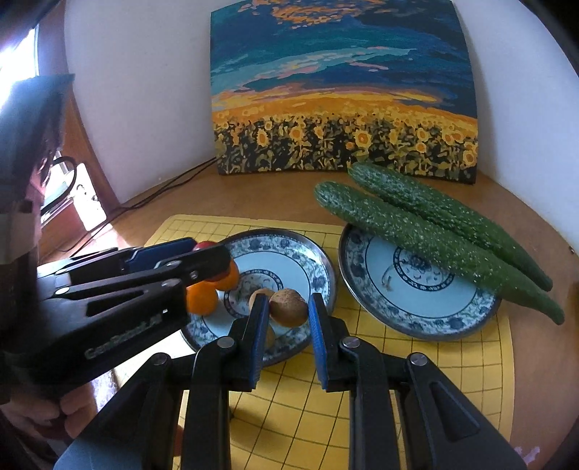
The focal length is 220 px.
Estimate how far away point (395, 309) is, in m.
0.159
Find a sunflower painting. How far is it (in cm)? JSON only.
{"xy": [316, 84], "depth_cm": 29.6}
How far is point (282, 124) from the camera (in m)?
0.343
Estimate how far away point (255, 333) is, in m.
0.087
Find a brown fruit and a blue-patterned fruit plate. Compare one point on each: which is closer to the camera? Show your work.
Brown fruit: at (288, 309), depth ≈ 12.1 cm
Blue-patterned fruit plate: at (272, 258), depth ≈ 22.5 cm
Comparison: 12.1 < 22.5
Closer: brown fruit
